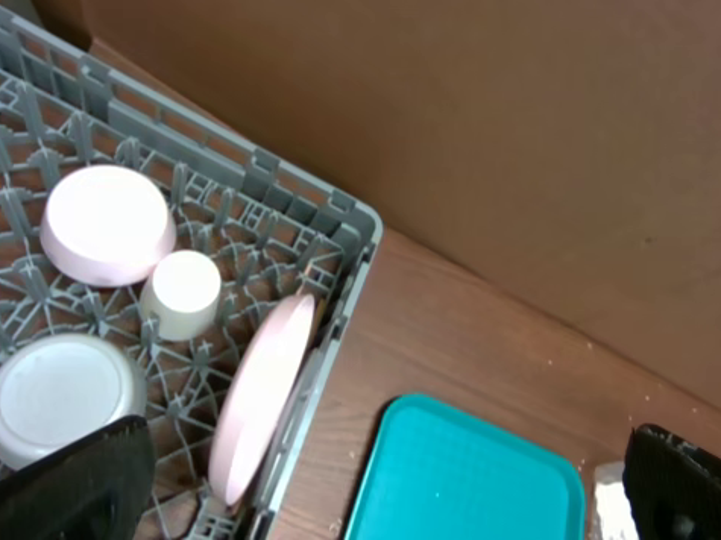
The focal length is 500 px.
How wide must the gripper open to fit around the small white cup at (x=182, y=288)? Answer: That'd be about 0.063 meters.
